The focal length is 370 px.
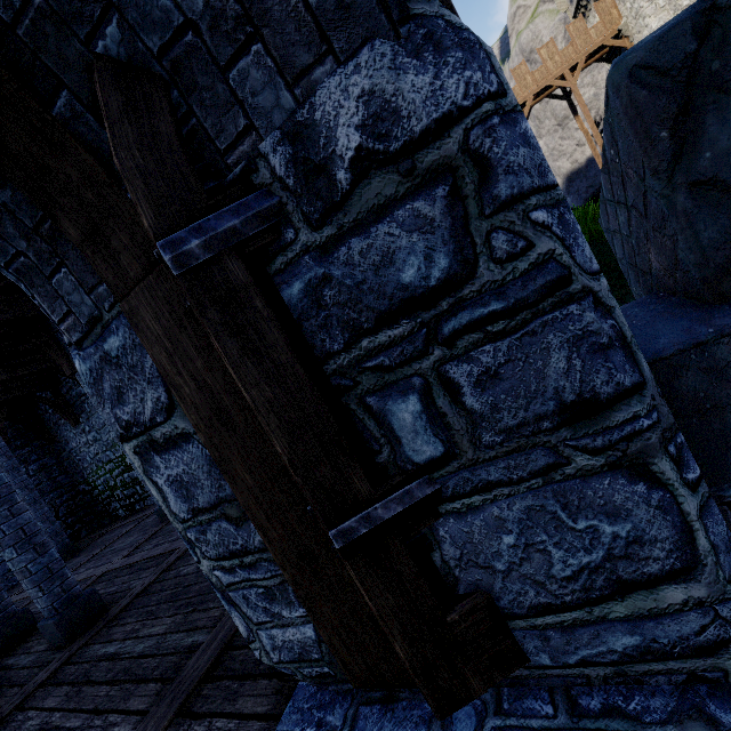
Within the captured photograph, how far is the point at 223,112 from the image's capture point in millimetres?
1236

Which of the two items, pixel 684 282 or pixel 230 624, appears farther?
pixel 230 624

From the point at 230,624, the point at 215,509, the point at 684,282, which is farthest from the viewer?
the point at 230,624

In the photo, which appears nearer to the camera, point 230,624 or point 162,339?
point 162,339

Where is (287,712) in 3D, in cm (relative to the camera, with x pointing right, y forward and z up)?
(-43, 199, -189)

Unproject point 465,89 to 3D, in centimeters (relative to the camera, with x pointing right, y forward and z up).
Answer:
(28, 101, 76)

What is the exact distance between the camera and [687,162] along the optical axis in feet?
4.30

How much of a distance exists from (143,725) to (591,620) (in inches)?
120

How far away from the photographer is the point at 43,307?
1.88 meters

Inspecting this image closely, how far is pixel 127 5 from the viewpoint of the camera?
1.13 metres

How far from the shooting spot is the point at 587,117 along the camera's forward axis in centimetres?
2777

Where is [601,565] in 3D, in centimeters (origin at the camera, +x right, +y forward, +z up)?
(79, 123, -67)

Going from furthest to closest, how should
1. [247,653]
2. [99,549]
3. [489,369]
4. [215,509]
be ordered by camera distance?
[99,549] → [247,653] → [215,509] → [489,369]

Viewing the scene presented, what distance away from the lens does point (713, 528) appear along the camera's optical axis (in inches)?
44.5

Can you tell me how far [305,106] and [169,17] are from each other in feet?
1.65

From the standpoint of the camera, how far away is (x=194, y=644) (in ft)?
10.4

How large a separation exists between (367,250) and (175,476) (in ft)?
5.13

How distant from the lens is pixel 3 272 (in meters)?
1.83

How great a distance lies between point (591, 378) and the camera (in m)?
1.09

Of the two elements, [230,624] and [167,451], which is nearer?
[167,451]

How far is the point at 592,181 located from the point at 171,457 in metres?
68.7

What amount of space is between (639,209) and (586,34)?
37.0 m

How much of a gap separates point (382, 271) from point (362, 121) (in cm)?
44
